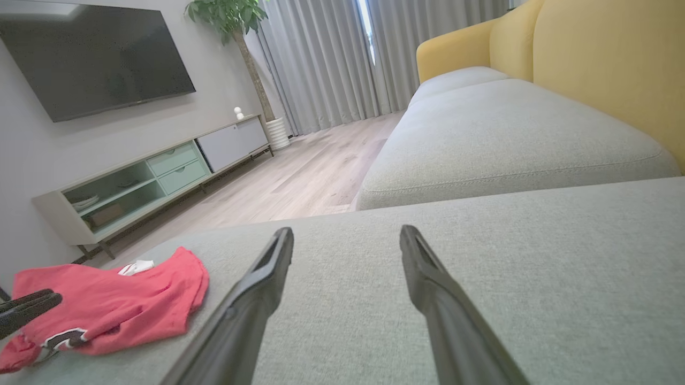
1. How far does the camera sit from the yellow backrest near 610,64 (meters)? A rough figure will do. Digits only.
0.6
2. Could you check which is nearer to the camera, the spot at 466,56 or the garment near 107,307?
garment near 107,307
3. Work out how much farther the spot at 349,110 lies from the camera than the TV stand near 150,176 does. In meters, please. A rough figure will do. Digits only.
1.7
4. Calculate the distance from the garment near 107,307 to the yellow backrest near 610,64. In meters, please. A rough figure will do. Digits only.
1.0
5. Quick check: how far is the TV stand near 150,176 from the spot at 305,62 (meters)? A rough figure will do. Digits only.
2.5
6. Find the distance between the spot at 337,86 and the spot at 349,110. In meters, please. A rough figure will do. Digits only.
0.3
